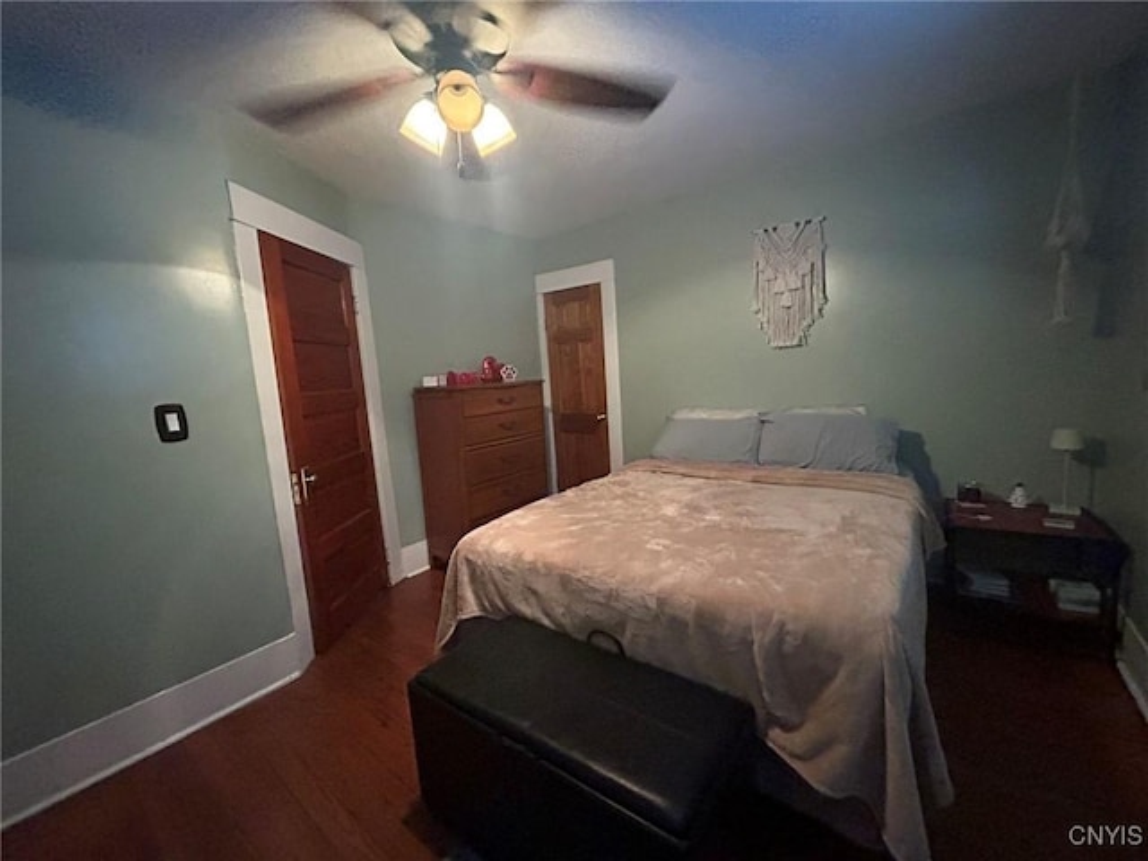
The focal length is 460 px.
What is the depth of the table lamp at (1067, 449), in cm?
195.2
